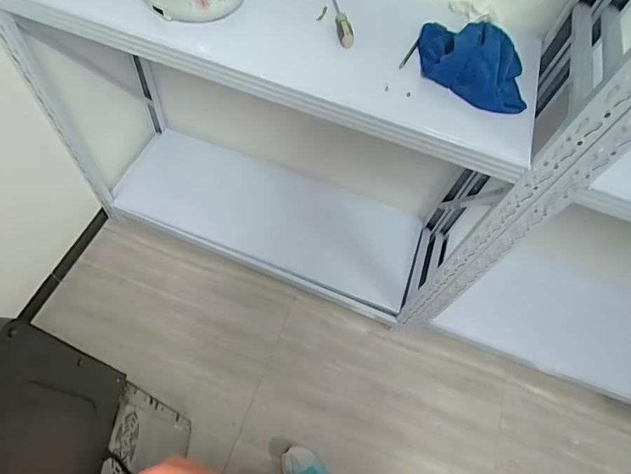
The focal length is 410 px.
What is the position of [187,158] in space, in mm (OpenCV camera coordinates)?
(-565, -348, 1817)

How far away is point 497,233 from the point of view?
92.2 centimetres

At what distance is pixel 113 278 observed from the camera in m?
1.494

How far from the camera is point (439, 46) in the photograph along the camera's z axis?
864mm

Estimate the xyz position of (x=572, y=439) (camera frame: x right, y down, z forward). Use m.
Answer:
(0.900, 0.711, 1.441)

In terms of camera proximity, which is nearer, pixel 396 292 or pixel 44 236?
pixel 44 236

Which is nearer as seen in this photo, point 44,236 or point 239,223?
point 44,236

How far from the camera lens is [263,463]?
1.272m

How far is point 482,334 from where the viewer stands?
1896 mm

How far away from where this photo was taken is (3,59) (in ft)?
3.213

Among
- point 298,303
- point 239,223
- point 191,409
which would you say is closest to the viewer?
point 191,409

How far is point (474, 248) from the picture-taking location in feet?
3.250

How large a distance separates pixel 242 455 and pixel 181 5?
1232mm

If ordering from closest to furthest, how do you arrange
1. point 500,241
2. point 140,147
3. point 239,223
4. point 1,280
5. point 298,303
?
point 500,241 < point 1,280 < point 298,303 < point 140,147 < point 239,223

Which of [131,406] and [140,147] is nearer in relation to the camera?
[131,406]

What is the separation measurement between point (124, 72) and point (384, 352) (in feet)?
4.585

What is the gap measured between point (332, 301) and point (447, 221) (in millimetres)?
555

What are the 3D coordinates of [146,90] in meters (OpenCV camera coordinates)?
(-0.646, -0.560, 1.576)

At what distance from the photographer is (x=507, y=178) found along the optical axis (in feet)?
2.567

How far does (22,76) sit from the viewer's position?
1.023 metres

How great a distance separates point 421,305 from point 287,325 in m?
0.483

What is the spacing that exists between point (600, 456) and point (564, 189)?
117.0 cm

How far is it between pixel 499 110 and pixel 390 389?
1094 mm
